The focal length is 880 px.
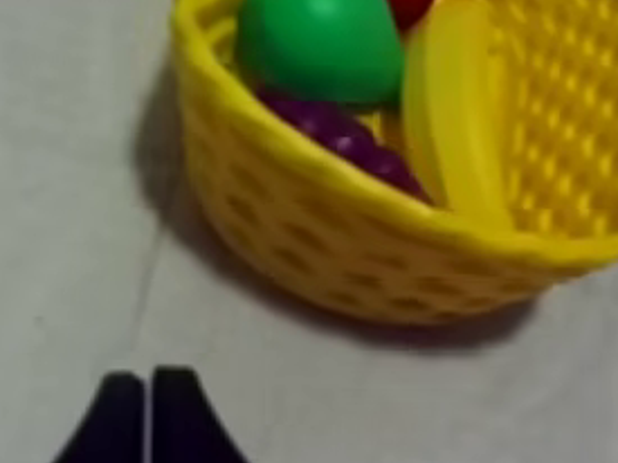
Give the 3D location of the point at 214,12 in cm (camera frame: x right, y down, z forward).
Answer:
(-3.4, -8.1, 31.5)

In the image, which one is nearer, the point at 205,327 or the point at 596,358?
the point at 205,327

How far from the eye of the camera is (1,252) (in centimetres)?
30.2

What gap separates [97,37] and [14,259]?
10.8 centimetres

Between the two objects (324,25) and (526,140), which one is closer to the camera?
(324,25)

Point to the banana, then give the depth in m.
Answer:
[455,104], 0.361 m

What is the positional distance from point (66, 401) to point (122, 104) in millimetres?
124

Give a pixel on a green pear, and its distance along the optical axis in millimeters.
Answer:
(315,28), 328 millimeters

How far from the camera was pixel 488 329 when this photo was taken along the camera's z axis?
1.162ft

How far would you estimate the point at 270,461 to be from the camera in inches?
11.85

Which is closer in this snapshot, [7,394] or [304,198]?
[304,198]

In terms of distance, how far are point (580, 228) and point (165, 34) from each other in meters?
0.190

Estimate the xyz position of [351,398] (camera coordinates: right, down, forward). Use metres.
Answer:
(0.016, 0.062, 0.322)

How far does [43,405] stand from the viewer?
0.931 ft

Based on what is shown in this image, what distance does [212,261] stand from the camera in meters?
0.328

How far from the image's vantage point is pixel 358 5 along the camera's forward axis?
332 millimetres

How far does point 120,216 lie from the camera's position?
0.323 metres

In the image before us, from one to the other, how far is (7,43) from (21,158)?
0.183 ft

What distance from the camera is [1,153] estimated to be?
318 millimetres

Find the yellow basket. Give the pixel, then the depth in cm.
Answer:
(347, 239), 26.7 cm
